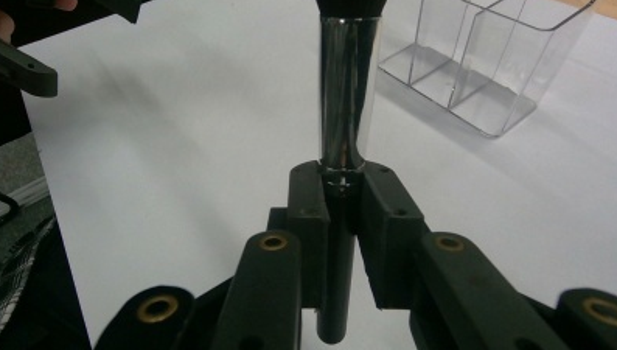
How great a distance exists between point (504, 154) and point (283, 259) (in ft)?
0.750

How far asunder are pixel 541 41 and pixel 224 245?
220mm

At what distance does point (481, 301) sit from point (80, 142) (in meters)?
0.331

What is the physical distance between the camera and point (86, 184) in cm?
26.1

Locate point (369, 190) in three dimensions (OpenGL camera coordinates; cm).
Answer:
(1.6, -0.4, -8.9)

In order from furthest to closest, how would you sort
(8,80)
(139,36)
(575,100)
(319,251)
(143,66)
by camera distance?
(139,36) > (143,66) > (575,100) > (8,80) > (319,251)

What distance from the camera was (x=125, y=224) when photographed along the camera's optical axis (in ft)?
0.773

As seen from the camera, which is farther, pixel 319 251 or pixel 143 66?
pixel 143 66

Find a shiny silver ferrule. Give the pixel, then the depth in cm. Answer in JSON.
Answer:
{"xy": [348, 89], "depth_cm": 8.2}

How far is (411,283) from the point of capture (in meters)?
0.076

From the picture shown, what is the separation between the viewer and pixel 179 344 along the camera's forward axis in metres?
0.051

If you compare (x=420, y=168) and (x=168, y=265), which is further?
(x=420, y=168)

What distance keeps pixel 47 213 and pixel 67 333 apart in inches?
40.91

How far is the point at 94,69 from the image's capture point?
1.168 feet

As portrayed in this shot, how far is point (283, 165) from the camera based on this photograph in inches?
10.00

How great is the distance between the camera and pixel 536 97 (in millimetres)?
241

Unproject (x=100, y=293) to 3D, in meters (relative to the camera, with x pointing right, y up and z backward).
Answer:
(-0.129, -0.073, -0.207)

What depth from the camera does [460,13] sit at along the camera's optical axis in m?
0.213
